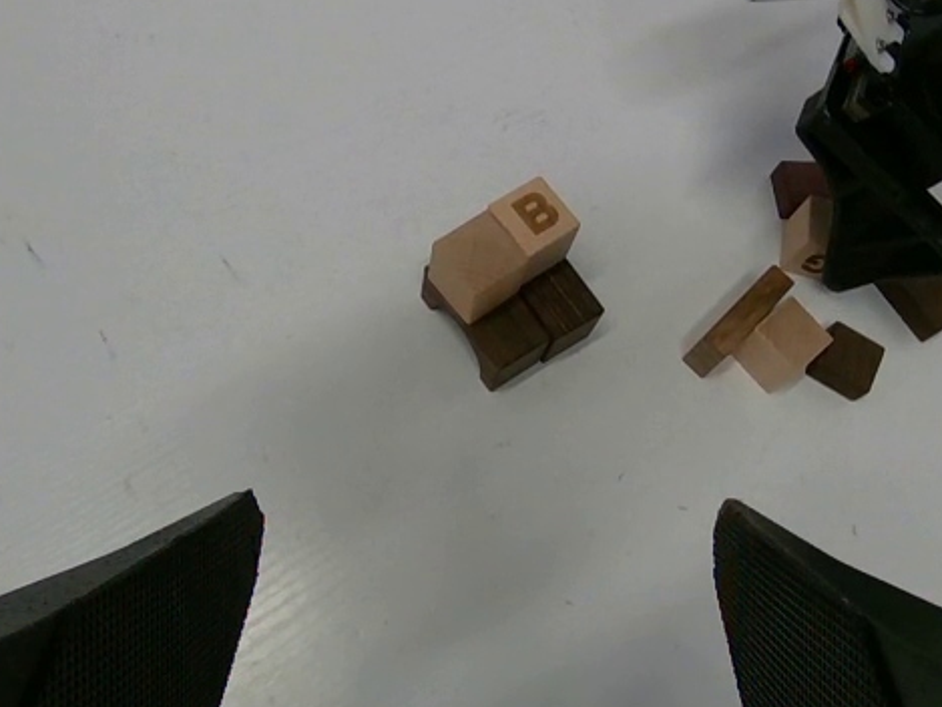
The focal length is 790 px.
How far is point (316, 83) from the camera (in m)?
0.411
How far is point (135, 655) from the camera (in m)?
0.102
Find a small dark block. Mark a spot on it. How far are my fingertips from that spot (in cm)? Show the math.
Where the fingertips would meet: pixel (481, 510), depth ≈ 14.9 cm
Small dark block: pixel (848, 366), depth ≈ 39.8 cm
Ahead = object depth - fingertip depth = 39.8 - 14.9 = 24.9 cm
Right of the fingertips ≈ 17.6 cm
Down from the fingertips ≈ -4.3 cm
Distance = √(ahead² + right² + down²) = √(24.9² + 17.6² + (-4.3)²) = 30.8 cm
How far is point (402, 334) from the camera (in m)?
0.376
